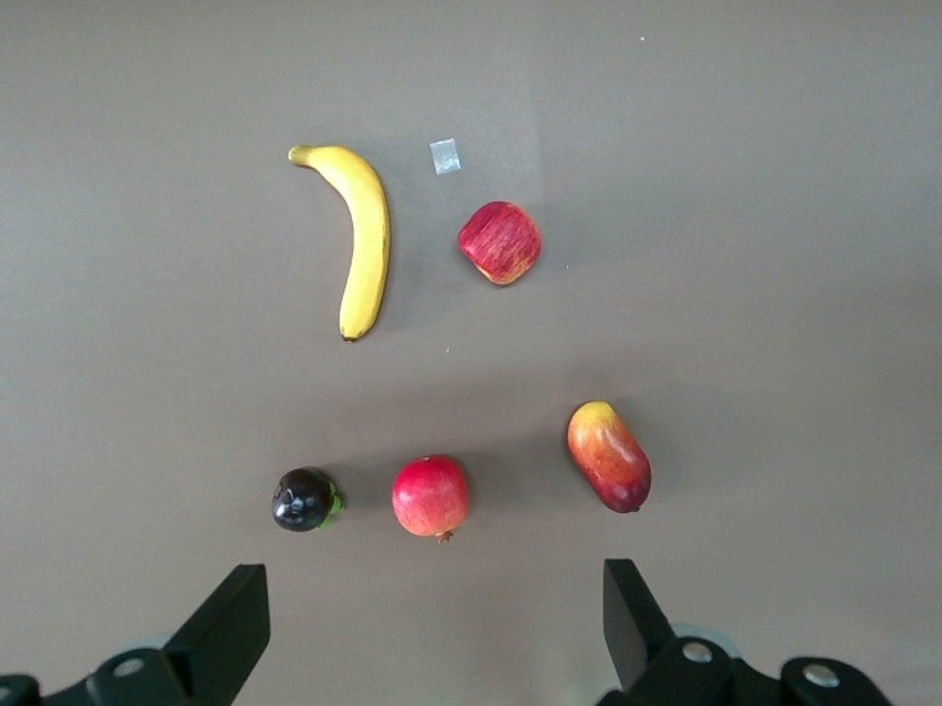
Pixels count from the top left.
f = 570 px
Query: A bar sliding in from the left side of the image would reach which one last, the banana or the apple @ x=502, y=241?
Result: the apple
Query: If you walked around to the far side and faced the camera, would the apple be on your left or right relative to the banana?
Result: left
